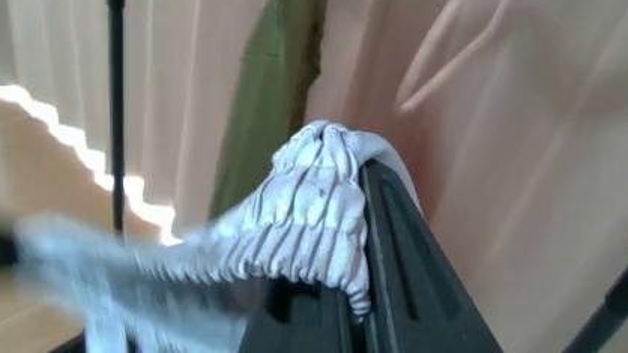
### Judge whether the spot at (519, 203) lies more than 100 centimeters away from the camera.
nope

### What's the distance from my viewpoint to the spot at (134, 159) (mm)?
1164 millimeters

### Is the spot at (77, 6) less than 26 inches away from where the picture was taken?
nope

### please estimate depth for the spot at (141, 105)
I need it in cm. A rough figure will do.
105 centimeters

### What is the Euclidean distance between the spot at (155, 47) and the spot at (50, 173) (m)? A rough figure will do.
0.66 meters

